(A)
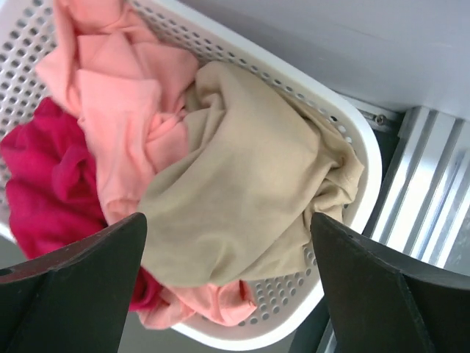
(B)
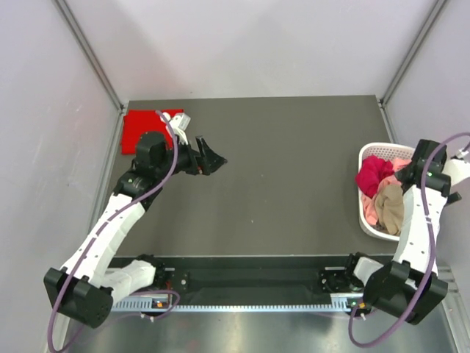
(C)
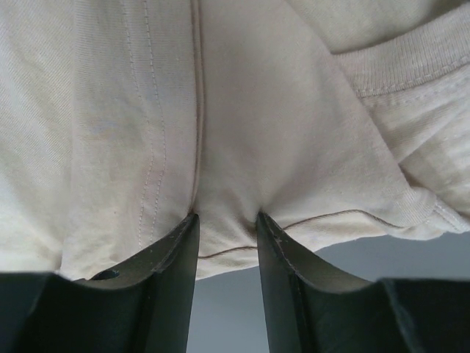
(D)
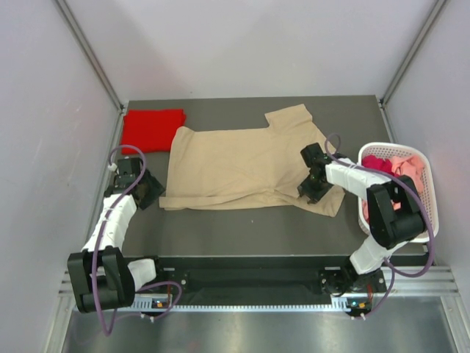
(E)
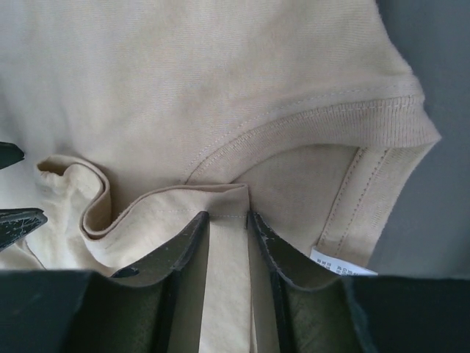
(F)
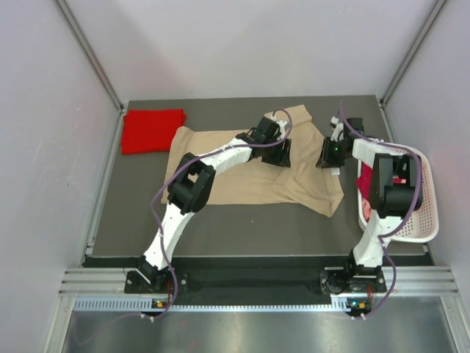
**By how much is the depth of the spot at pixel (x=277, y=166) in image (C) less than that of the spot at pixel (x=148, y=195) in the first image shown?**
2.5 inches

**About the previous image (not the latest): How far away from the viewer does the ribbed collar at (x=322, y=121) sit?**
4.6 inches

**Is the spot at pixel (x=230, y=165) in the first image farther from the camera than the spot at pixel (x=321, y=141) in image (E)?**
yep

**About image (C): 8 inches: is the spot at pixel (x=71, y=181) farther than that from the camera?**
nope

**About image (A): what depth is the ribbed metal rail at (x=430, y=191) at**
12.5 inches

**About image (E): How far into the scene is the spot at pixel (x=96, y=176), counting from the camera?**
6.6 inches

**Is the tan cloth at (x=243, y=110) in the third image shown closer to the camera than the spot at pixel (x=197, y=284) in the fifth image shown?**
nope

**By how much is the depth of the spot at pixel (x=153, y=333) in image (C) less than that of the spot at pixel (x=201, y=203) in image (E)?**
3.4 inches

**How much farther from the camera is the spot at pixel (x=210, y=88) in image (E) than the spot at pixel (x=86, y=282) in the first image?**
1.7 inches

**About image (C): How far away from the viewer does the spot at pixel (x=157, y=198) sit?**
5.9 inches

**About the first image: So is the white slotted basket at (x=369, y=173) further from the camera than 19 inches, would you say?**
nope

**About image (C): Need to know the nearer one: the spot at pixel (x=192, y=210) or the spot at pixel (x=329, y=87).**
the spot at pixel (x=329, y=87)

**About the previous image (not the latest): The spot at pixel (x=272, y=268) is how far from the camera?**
3.1 inches

